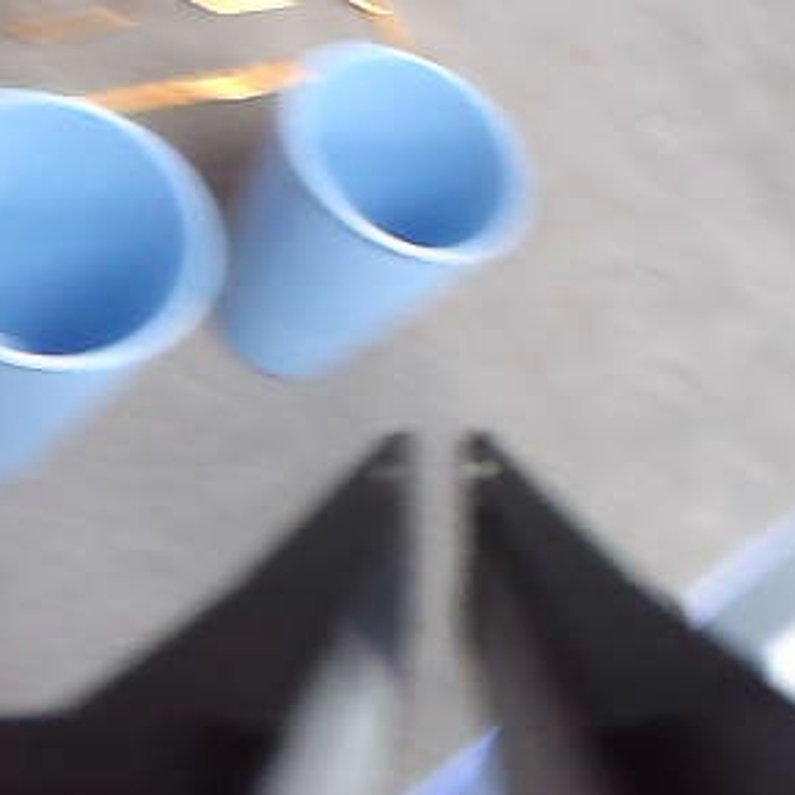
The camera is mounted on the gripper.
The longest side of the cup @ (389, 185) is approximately 11.7 centimeters.
